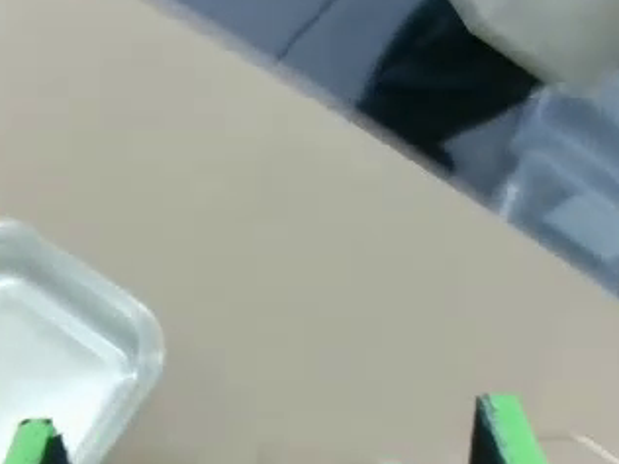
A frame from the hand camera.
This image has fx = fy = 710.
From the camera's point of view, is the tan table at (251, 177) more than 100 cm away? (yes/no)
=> no
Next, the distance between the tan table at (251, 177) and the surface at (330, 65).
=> 127.6 cm
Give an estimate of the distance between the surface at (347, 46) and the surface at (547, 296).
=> 133.5 cm
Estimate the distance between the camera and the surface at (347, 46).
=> 174.7 cm
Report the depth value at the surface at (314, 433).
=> 42.4 cm
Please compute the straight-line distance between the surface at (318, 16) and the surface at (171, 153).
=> 138.2 cm
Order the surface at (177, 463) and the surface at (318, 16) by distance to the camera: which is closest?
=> the surface at (177, 463)
